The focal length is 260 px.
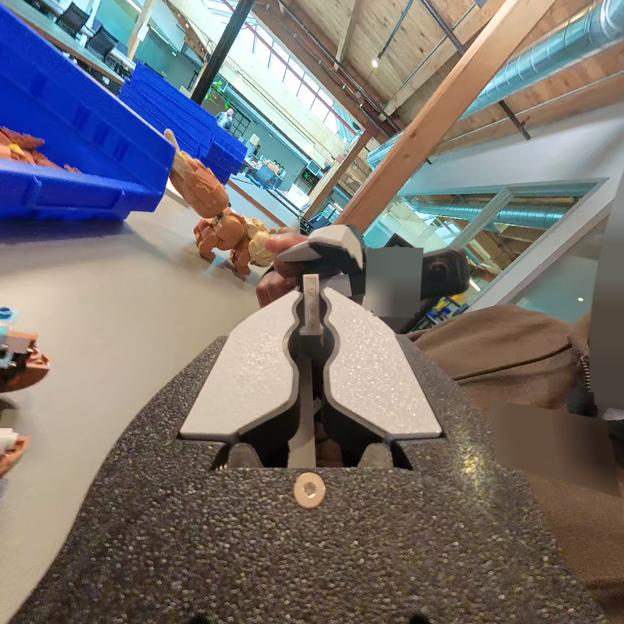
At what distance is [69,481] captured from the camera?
0.110 meters

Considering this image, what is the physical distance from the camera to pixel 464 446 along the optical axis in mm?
61

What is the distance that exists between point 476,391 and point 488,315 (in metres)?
0.135

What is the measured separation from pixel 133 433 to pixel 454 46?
432.5cm

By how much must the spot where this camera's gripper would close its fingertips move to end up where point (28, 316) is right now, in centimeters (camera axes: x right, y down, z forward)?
(-16.2, 1.2, 0.7)

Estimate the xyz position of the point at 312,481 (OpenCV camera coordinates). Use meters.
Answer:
(0.000, 0.034, 0.052)

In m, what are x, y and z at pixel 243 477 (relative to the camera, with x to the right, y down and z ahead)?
(-0.013, 0.032, 0.051)

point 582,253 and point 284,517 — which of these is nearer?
point 284,517

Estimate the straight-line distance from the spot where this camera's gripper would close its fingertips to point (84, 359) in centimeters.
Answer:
13.7

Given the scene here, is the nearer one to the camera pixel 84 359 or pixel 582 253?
pixel 84 359

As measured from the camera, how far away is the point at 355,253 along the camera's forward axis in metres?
0.200

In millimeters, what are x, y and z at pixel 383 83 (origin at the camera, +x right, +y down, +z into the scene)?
(1274, -4084, 4677)

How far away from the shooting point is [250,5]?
1.132 metres

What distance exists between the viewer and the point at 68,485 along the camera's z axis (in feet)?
0.357

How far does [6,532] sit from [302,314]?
0.130 metres

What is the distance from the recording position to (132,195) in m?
0.257

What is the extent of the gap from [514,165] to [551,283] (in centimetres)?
178.8

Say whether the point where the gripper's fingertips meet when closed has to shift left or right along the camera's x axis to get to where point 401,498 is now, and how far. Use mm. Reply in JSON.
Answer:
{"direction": "right", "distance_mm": 17}

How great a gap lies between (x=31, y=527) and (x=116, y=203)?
24.6 cm

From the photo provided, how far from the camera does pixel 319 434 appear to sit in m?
0.246

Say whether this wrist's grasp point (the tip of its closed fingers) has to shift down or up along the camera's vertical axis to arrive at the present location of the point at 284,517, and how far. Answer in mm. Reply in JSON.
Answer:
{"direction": "down", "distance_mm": 46}

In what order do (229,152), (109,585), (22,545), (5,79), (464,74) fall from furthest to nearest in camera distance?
(464,74)
(229,152)
(5,79)
(22,545)
(109,585)

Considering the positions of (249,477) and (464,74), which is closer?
(249,477)

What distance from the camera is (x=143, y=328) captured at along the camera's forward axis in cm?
20.0

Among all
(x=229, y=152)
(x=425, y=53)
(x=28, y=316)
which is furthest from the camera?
(x=425, y=53)

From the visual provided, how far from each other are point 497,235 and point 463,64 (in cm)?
355.1

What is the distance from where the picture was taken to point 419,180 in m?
4.963
